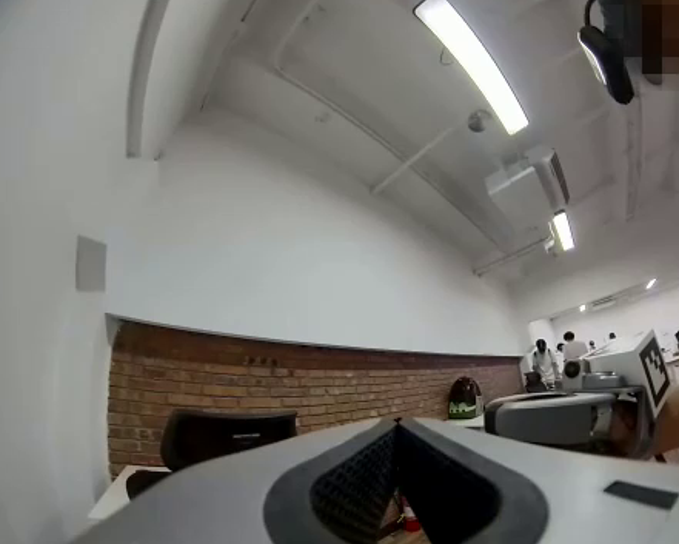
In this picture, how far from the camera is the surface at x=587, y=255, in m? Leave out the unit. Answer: 2.945
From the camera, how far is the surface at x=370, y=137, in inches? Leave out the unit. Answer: 85.3
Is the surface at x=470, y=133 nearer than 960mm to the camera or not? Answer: no
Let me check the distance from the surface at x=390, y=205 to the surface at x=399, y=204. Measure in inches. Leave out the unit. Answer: 7.8
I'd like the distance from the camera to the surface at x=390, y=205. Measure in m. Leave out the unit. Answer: 2.737
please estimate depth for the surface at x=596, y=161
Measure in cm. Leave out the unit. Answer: 186.8
